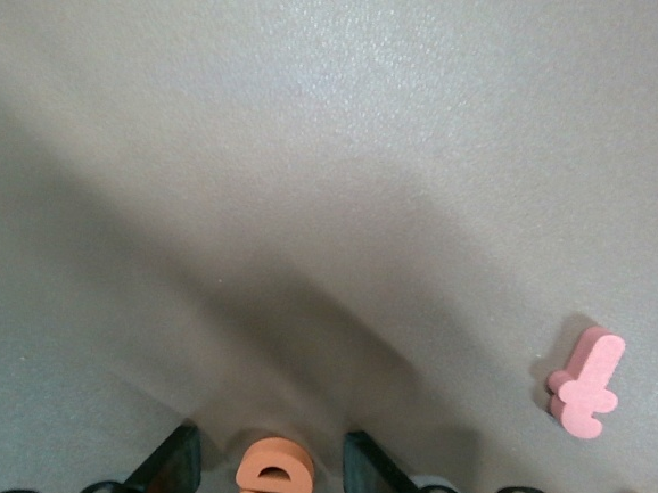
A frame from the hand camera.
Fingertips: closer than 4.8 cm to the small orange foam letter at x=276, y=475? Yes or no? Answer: Yes.
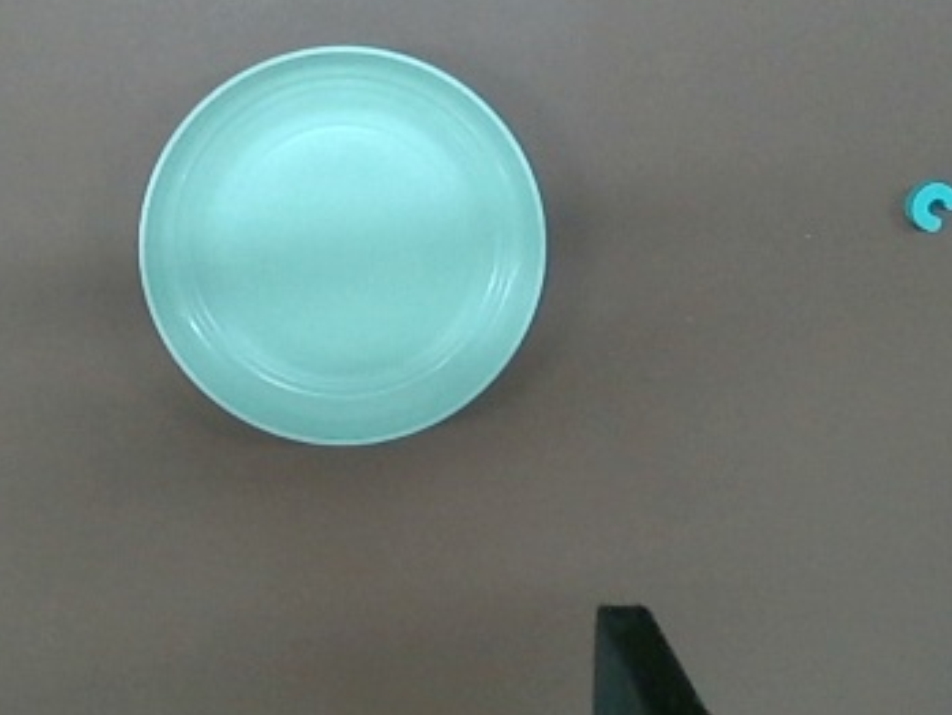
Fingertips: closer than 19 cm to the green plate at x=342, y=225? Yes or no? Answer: No.
